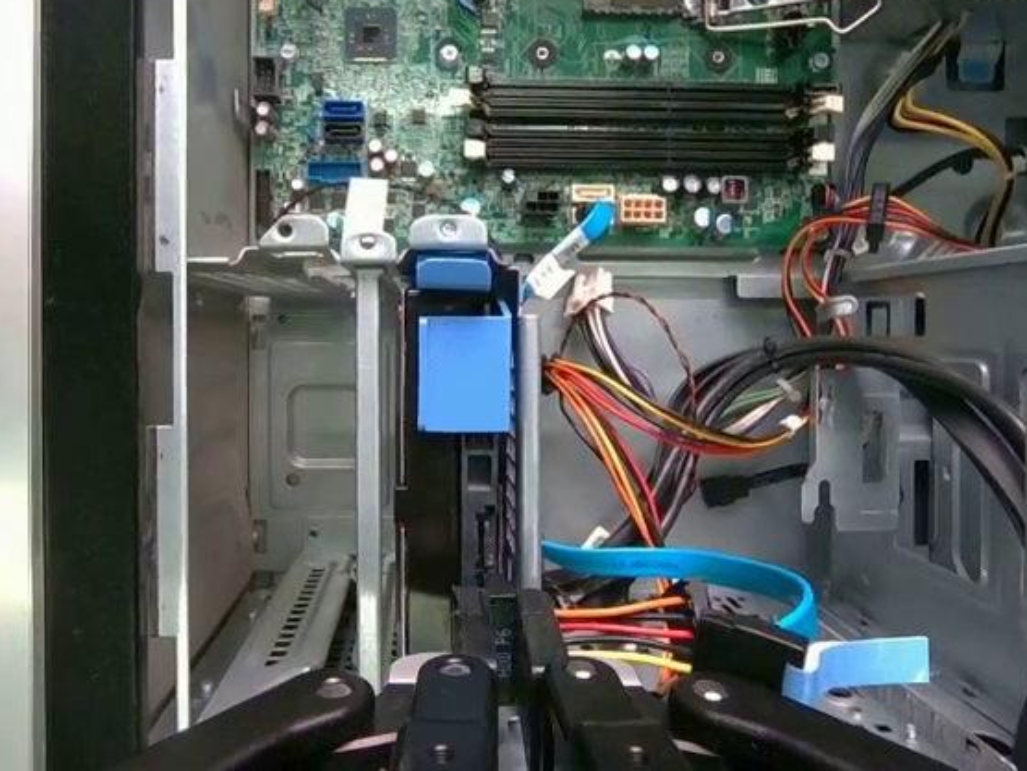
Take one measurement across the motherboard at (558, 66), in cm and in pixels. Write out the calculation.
Physical size ≈ 24.1 cm
Edges: (253, 66), (832, 66)
Size in the image = 832 − 253 = 579 px
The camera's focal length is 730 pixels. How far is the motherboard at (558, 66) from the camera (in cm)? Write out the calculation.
Depth = focal length × physical size / size in the image = 730 × 24.1 / 579 = 30.4 cm
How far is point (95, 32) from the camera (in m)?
0.145
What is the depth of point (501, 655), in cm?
14.0
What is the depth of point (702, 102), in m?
0.300
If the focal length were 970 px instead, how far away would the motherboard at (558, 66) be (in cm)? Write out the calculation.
Depth = focal length × physical size / size in the image = 970 × 24.1 / 579 = 40.4 cm
